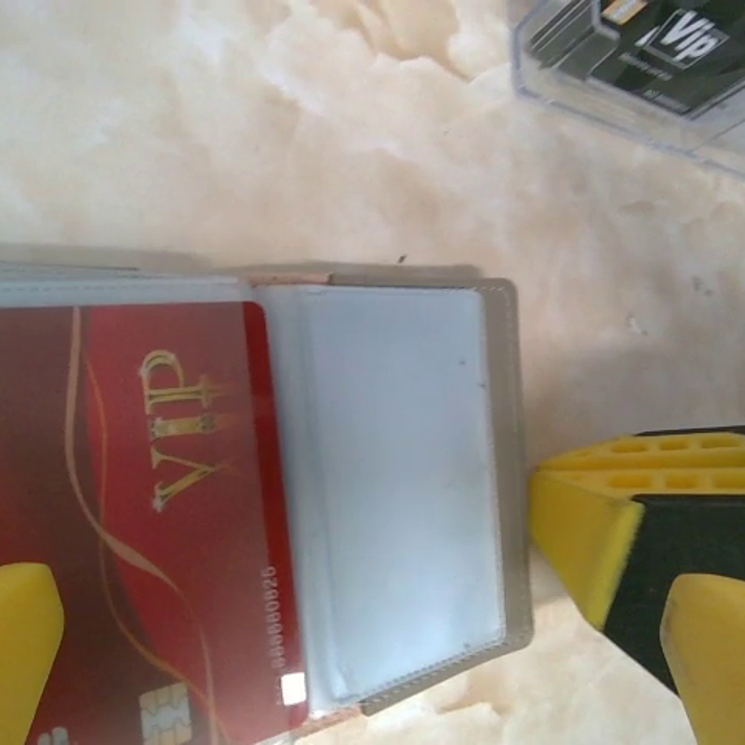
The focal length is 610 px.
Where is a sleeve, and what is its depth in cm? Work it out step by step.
Location: (399, 481)
Edges: (381, 272), (434, 683)
Size in pixels = sqrt((434 - 381)^2 + (683 - 272)^2) = 414 px
True size: about 10.5 cm
Distance = focal length * true size / size in pixels = 610 * 10.5 / 414 = 15.5 cm
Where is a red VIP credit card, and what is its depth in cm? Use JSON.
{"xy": [135, 512], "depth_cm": 11.2}
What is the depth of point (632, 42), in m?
0.20
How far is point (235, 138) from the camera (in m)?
0.14
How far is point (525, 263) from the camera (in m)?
0.19
